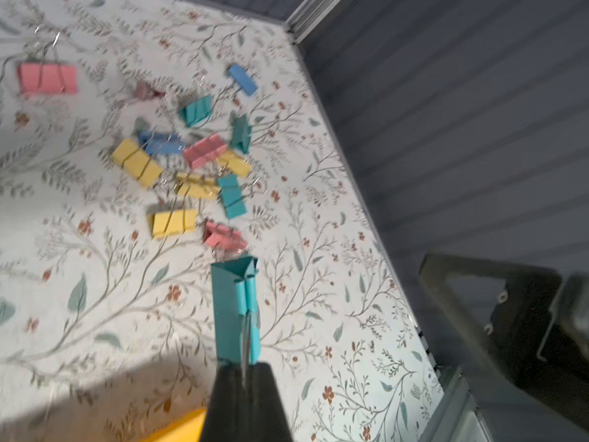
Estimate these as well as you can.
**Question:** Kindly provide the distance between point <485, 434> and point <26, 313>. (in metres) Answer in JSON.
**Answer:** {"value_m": 0.749}

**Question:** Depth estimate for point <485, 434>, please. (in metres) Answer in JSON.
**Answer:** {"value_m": 0.674}

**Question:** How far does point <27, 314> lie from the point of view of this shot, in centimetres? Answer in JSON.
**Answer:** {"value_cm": 23.4}

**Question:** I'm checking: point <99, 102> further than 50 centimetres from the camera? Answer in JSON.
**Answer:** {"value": false}

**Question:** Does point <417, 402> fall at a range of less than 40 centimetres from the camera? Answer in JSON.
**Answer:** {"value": false}

